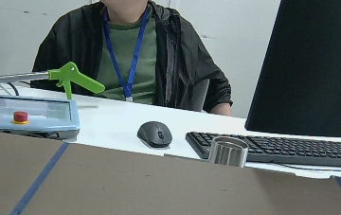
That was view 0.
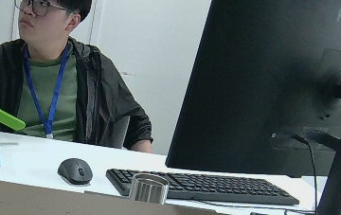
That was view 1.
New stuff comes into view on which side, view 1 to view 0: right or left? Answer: left
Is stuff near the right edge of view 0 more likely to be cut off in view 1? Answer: no
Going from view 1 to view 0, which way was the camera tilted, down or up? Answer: down
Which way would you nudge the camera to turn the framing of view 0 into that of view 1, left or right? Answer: right
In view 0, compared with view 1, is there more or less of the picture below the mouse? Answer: more
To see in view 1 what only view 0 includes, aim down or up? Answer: down
